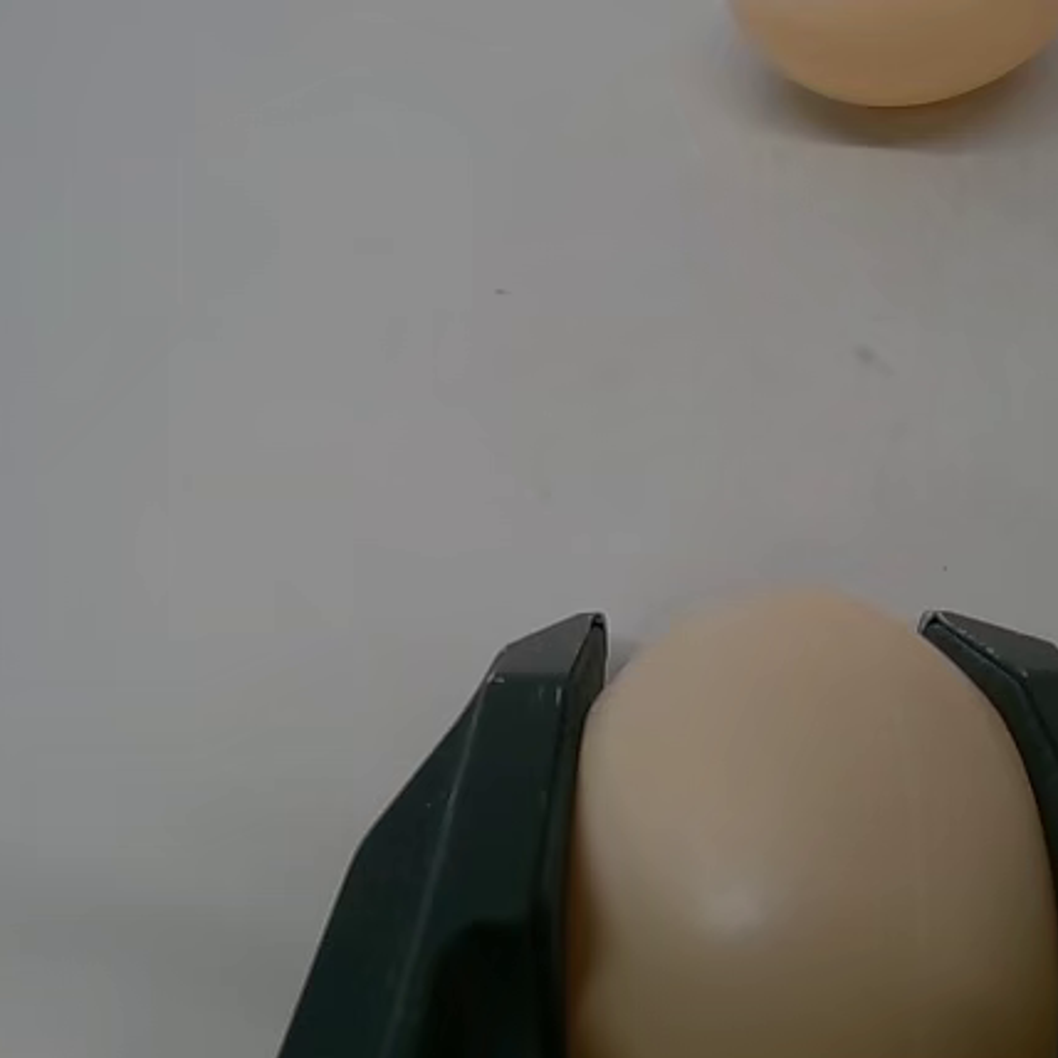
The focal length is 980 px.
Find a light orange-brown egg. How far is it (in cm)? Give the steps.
Position in the image: (859, 50)
Edge pixels: (765, 53), (1036, 53)
Apparent size = 1036 − 765 = 271 px
Physical size ≈ 3.5 cm
Depth = focal length × physical size / apparent size = 980 × 3.5 / 271 = 12.7 cm
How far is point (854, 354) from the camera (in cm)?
12.0
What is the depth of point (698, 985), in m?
0.06
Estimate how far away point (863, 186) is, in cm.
13.2
